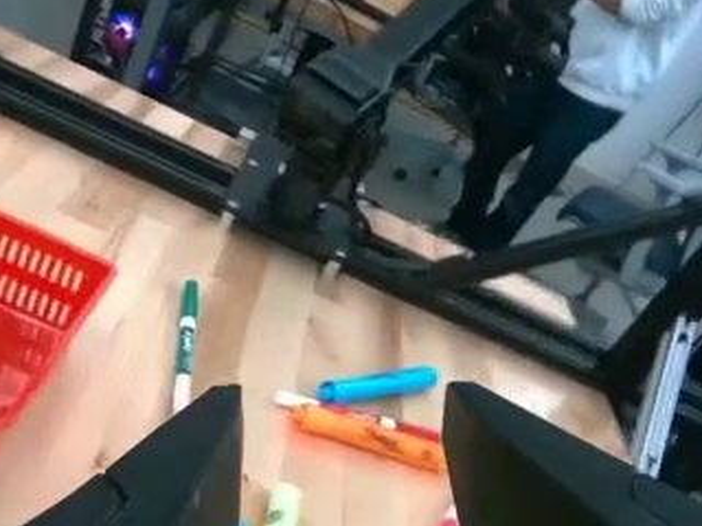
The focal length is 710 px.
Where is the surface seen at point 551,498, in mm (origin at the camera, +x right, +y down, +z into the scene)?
(21, 25, 75)

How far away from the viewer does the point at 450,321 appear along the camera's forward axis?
698mm

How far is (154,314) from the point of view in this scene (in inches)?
19.46

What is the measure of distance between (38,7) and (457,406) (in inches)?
142.70

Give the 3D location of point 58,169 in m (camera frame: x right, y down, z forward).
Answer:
(-0.250, -0.079, 0.588)

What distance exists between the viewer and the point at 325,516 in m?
0.418

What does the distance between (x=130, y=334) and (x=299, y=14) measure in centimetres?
145.3

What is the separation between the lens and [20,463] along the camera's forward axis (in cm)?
34.6

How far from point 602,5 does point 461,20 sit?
139.4 centimetres

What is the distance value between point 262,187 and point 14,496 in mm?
405

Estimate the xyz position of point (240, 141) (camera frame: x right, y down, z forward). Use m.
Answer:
(-0.125, -0.136, 0.795)

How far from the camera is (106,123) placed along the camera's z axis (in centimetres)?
66.8

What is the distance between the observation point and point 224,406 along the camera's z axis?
0.093 metres

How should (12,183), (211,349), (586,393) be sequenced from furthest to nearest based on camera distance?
(586,393) > (12,183) > (211,349)

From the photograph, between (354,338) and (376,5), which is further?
(376,5)

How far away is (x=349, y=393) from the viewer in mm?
508

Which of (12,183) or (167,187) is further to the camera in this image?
(167,187)

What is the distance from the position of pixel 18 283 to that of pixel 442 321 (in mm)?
402

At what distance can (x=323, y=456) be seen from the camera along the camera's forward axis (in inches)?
18.05

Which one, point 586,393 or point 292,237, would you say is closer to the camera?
point 292,237

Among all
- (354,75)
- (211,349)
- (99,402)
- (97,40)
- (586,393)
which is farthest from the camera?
(97,40)

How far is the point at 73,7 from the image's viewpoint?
3.446 m

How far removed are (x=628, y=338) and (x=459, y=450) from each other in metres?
0.658
